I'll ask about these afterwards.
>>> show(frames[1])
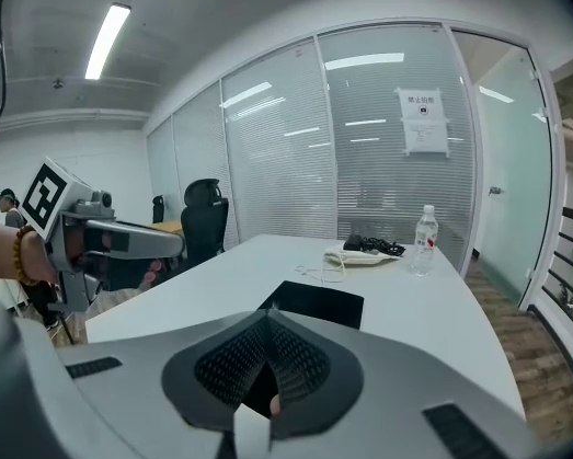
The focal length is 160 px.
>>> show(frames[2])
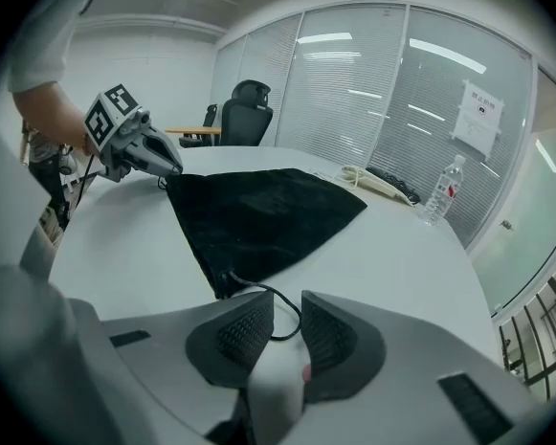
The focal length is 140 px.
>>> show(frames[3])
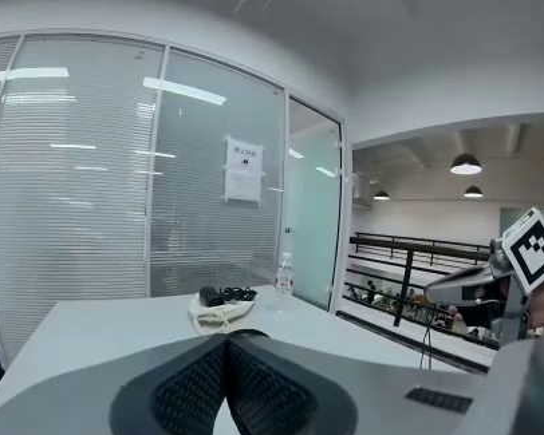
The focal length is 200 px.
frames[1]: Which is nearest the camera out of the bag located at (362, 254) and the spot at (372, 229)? the bag located at (362, 254)
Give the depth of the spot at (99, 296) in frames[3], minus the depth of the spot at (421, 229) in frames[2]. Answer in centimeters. 60 cm
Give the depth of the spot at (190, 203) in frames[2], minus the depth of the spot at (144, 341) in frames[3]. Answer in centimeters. -20 cm
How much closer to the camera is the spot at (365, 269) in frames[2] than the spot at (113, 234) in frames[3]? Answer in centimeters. 80 cm
